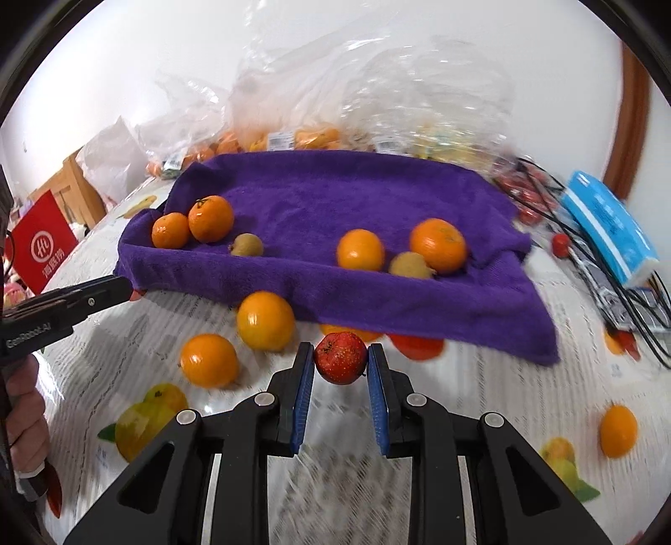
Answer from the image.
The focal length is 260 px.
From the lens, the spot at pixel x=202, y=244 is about nine inches away.
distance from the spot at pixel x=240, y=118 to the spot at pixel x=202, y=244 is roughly eight inches
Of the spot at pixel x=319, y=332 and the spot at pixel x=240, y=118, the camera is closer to the spot at pixel x=319, y=332.
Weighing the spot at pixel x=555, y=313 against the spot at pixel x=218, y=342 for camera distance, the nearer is the spot at pixel x=218, y=342.
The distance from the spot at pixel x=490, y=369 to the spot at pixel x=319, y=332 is four inches.
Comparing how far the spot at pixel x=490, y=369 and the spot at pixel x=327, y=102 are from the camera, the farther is the spot at pixel x=327, y=102.
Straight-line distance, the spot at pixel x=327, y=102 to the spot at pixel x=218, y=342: thirteen inches.
